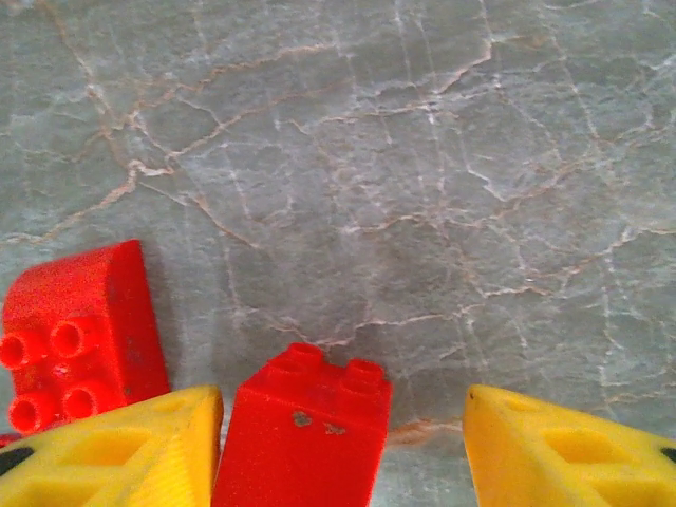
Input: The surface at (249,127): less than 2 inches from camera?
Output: no
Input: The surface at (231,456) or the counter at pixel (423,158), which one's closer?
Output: surface at (231,456)
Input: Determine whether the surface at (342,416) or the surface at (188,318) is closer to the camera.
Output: surface at (342,416)
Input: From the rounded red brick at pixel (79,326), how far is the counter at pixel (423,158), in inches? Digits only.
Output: 3.8
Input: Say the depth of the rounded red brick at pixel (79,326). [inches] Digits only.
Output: 3.9
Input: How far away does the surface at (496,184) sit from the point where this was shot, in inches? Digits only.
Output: 4.2
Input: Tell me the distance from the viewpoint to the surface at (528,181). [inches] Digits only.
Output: 4.1
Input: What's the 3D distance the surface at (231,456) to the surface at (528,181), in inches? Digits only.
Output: 3.7
